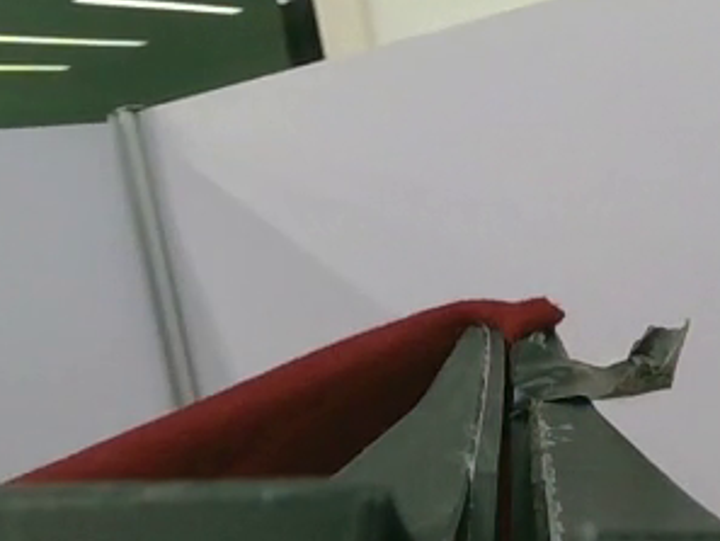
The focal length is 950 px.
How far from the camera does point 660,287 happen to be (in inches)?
31.98

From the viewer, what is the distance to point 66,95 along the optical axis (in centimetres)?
262.6

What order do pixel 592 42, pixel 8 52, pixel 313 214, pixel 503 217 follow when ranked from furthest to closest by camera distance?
pixel 8 52
pixel 313 214
pixel 503 217
pixel 592 42

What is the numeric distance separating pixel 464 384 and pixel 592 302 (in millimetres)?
763

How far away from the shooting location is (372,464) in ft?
0.309

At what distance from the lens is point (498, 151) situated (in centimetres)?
89.1

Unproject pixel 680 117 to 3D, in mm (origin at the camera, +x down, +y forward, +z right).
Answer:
(-131, 777, 272)

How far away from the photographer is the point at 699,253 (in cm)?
78.5

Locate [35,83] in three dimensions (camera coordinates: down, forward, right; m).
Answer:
(-0.500, 2.689, -0.850)

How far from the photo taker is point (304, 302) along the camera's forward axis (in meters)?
1.070

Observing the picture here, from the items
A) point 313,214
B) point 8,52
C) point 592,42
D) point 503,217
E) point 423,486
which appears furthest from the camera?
point 8,52

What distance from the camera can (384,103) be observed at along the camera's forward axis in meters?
0.961

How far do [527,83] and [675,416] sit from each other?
0.332m

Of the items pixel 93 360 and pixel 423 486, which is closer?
pixel 423 486

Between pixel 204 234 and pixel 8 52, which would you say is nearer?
pixel 204 234

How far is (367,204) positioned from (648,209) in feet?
1.008

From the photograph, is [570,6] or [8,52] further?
[8,52]

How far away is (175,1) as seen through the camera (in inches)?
92.92

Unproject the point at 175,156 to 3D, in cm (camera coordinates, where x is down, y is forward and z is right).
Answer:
(-13.3, 114.6, -20.8)

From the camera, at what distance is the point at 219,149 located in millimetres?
1103

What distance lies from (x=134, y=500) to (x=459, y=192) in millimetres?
899

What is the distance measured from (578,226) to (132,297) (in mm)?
565

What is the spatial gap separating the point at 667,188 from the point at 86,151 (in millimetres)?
677
